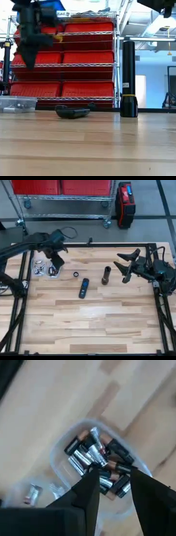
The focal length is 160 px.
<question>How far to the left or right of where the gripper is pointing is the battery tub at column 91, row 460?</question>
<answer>2.8 centimeters left</answer>
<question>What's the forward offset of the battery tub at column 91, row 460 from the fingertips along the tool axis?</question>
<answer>Roughly 14.1 centimeters</answer>
